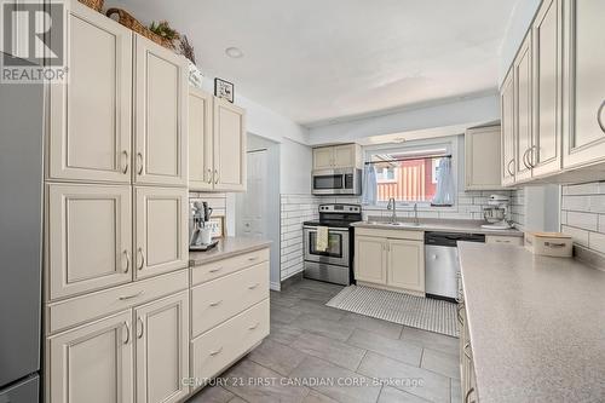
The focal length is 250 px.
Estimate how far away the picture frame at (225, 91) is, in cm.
224.1
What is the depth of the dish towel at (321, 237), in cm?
387.5
